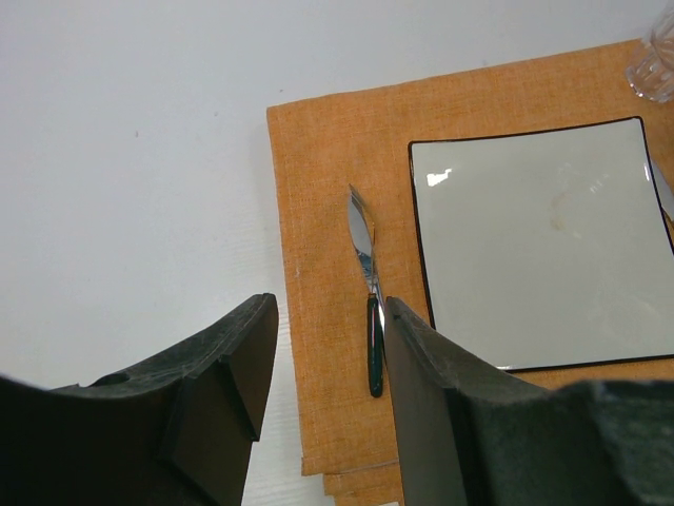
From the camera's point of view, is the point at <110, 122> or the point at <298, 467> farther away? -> the point at <110, 122>
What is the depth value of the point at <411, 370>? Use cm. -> 8.8 cm
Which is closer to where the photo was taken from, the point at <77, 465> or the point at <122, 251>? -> the point at <77, 465>
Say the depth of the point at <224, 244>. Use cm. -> 40.6 cm
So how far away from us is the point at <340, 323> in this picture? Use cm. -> 36.2 cm
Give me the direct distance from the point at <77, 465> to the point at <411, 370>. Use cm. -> 6.1 cm
